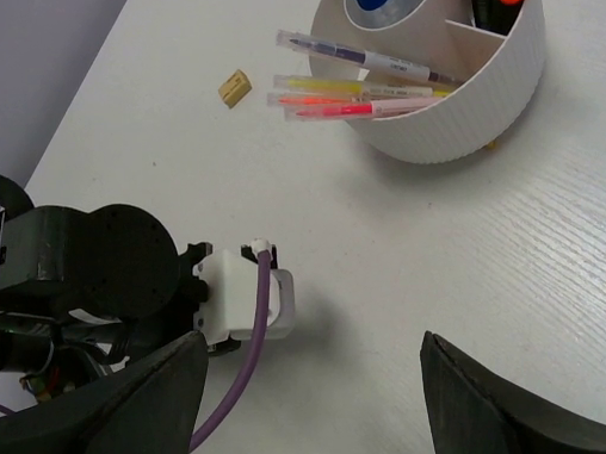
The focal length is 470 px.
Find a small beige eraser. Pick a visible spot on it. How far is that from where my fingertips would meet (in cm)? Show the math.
Where the fingertips would meet: at (313, 343), depth ≈ 14.9 cm
Small beige eraser: at (234, 88), depth ≈ 48.6 cm
Forward = object depth - fingertip depth = 48.6 - 14.9 = 33.7 cm
Right of the fingertips ≈ -9.7 cm
Down from the fingertips ≈ -22.9 cm
Straight-line distance = √(forward² + right² + down²) = √(33.7² + (-9.7)² + (-22.9)²) = 41.9 cm
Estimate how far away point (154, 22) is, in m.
0.61
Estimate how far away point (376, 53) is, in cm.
28.9
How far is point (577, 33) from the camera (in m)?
0.33
